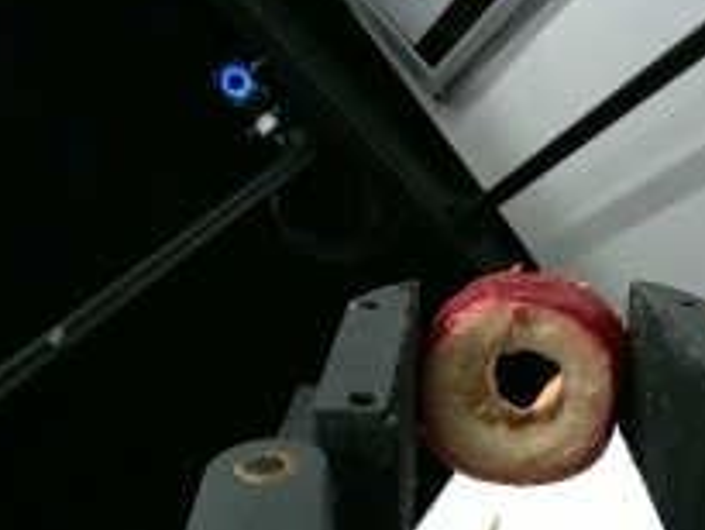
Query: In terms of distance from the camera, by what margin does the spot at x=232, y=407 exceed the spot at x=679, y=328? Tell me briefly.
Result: It's 1.30m deeper.
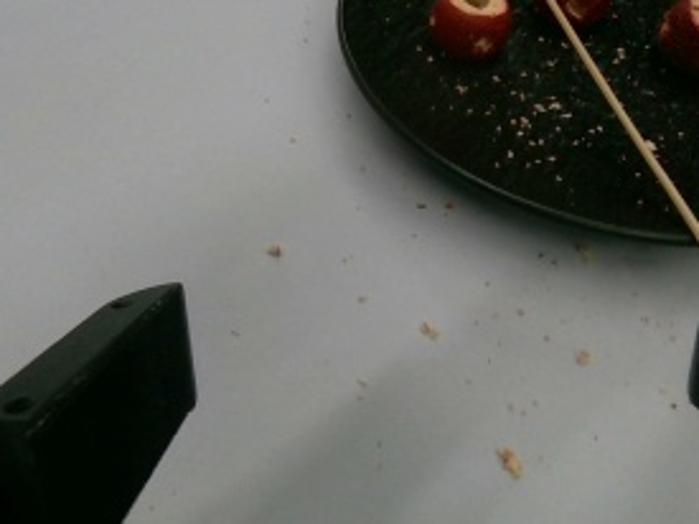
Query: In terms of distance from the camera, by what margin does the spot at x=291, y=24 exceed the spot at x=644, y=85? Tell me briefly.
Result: It's 0.04m deeper.
